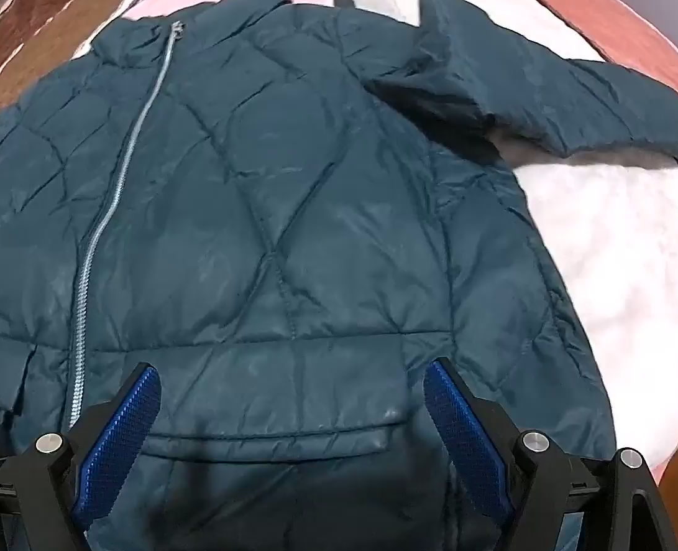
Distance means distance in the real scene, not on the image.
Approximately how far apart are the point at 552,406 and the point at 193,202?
0.711ft

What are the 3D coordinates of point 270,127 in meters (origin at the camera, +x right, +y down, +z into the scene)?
(-0.044, -0.098, 0.234)

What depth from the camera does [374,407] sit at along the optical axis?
0.157 meters

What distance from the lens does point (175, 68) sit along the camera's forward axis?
29.6cm

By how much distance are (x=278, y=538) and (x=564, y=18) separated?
64.7 centimetres

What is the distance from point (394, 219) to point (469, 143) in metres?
0.091

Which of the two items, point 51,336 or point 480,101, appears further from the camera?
point 480,101

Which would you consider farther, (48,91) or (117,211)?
(48,91)

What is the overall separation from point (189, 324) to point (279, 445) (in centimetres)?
7.4

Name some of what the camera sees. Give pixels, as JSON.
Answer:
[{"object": "salmon blanket", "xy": [670, 76]}]

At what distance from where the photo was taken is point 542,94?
242 mm

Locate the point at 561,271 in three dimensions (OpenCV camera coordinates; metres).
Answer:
(0.136, -0.002, 0.203)

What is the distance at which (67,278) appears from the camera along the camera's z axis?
0.598 ft

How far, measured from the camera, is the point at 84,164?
235 mm

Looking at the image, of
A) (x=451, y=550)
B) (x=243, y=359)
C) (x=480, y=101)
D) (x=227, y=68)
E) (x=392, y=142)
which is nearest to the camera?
(x=451, y=550)

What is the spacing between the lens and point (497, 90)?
0.212 metres

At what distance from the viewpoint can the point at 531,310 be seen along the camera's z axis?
17.4cm

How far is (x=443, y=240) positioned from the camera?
0.656 ft
